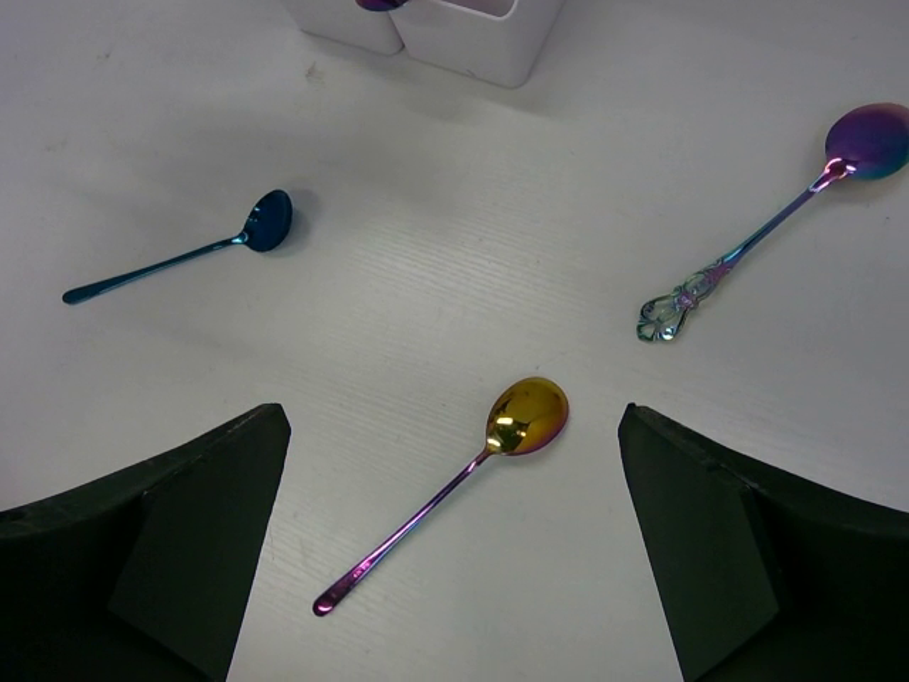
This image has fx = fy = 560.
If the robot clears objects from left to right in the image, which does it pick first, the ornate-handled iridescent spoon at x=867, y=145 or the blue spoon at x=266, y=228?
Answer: the blue spoon
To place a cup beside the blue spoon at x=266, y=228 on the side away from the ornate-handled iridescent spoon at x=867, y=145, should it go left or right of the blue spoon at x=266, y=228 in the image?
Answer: left
